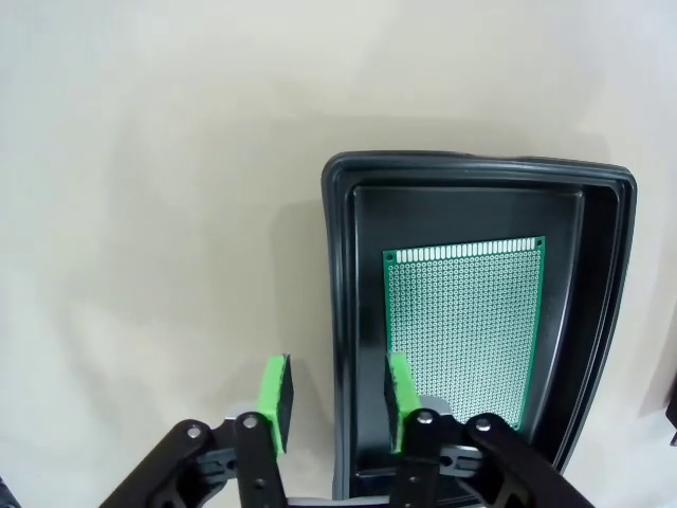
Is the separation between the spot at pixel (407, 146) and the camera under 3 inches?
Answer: Nope.
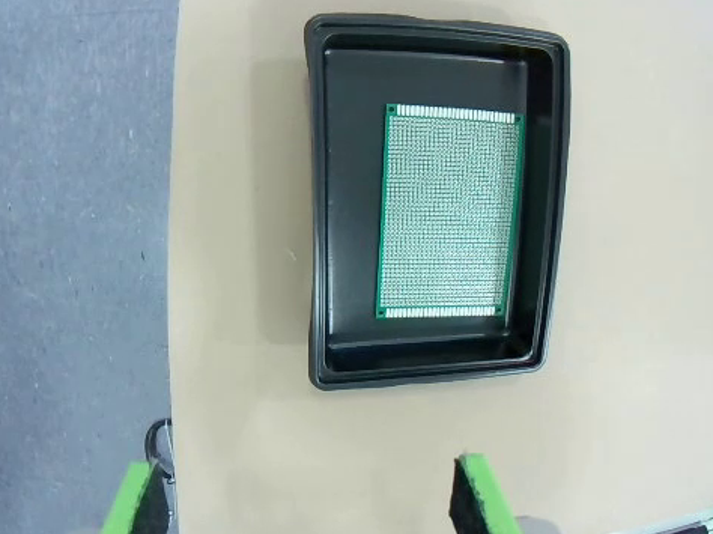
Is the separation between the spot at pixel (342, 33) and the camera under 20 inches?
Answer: Yep.
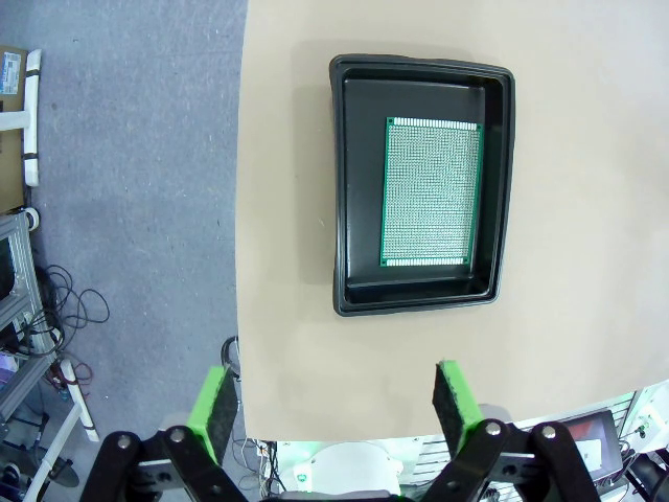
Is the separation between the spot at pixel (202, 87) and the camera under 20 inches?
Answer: Nope.
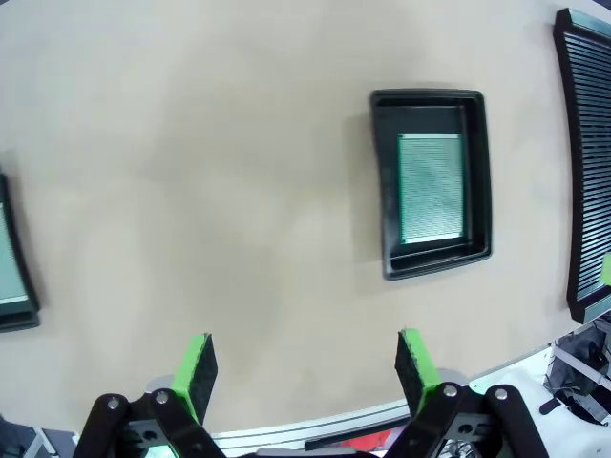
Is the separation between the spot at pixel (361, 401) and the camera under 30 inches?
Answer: Yep.
